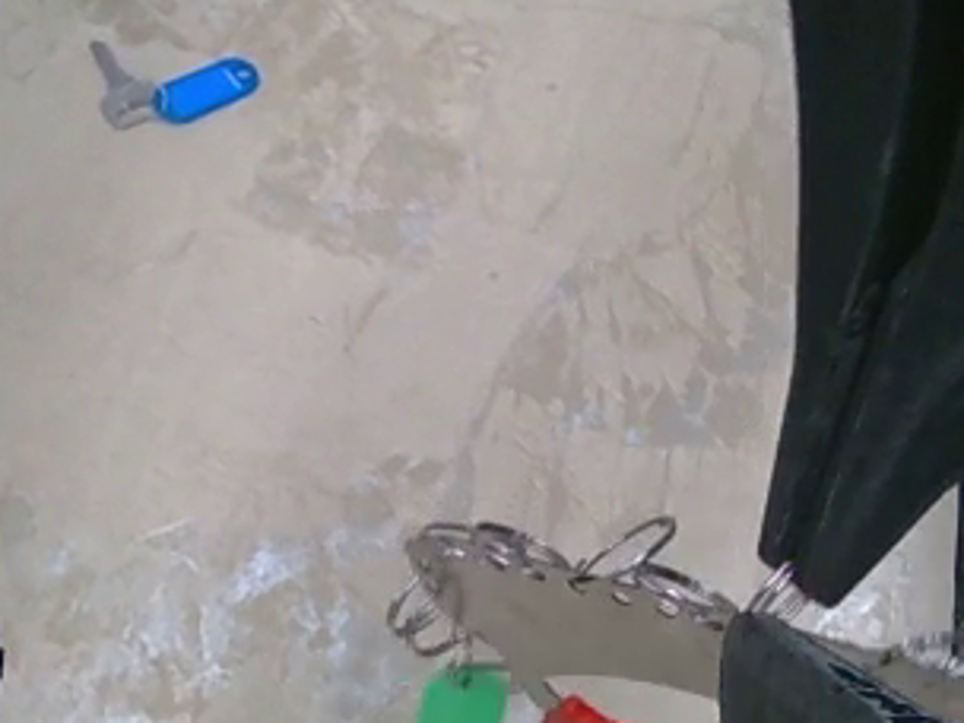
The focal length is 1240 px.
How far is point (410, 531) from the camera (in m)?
0.443
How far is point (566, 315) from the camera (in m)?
0.491
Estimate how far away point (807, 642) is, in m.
0.133
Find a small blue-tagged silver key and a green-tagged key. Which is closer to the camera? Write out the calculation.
Small blue-tagged silver key: pixel (201, 93), depth ≈ 52.9 cm
Green-tagged key: pixel (461, 711), depth ≈ 40.9 cm
Comparison: 40.9 < 52.9
Answer: green-tagged key
